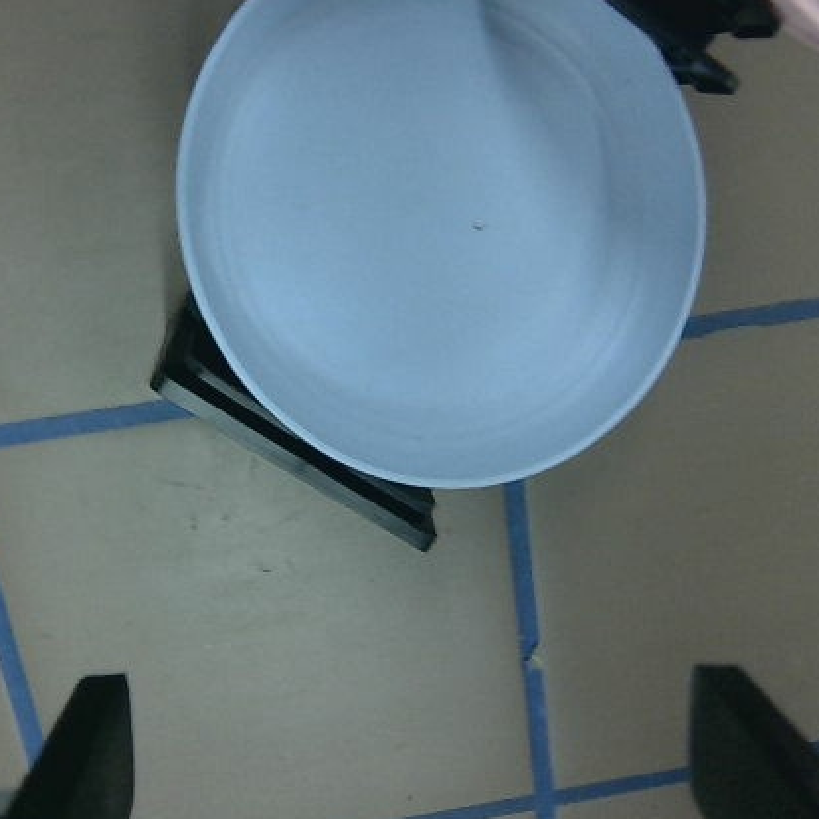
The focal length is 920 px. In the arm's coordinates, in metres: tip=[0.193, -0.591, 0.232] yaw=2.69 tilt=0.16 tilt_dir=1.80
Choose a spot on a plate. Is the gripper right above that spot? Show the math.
Plate: at (442, 182)
Spot straight below the gripper: (318, 406)
Offset right in the picture ≈ 0.053 m
Offset up in the picture ≈ 0.078 m
Picture right, in the arm's axes = (cos(yaw), sin(yaw)) = (cos(2.69), sin(2.69)) = (-0.900, 0.436)
Picture up, in the arm's axes = (-sin(yaw), cos(yaw)) = (-0.436, -0.900)
Move = offset right × picture right + offset up × picture up = 0.053 × (-0.900, 0.436) + 0.078 × (-0.436, -0.900) = (-0.082, -0.047) m
New position = tip + move = (0.193, -0.591) + (-0.082, -0.047) = (0.111, -0.638) m
Length of the move = √((-0.082)² + (-0.047)²) = 0.095 m
Lined up (within 0.02 m)? 0.095 ≥ 0.02, so no
